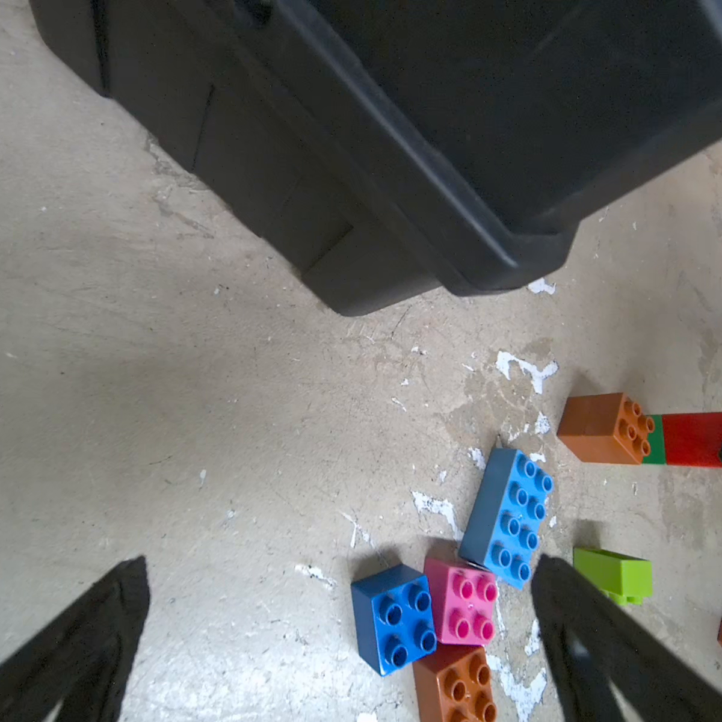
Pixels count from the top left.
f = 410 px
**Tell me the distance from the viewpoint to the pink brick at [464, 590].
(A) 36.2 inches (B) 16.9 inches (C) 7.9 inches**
C

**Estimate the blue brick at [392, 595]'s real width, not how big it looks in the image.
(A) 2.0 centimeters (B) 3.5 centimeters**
B

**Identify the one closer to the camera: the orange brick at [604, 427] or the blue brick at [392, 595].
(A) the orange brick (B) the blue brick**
B

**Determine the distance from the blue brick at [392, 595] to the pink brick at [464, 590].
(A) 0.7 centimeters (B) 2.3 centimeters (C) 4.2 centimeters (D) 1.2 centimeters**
C

